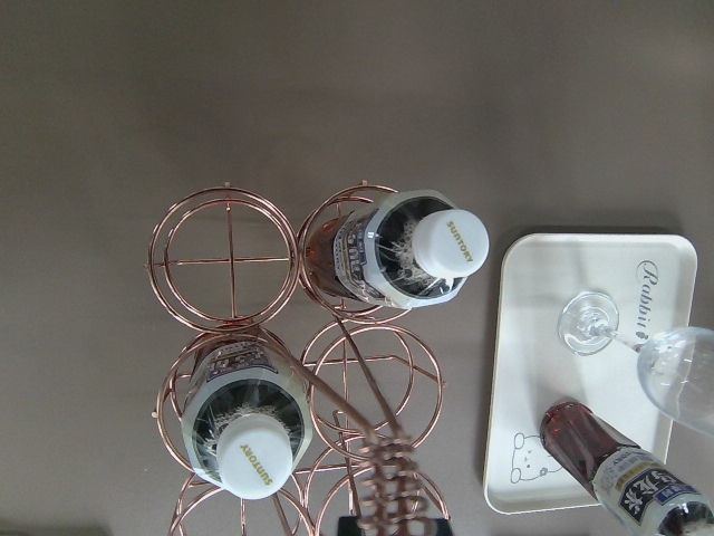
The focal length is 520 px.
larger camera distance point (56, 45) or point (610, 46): point (610, 46)
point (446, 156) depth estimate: 49.1 cm
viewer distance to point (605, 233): 52.8 cm
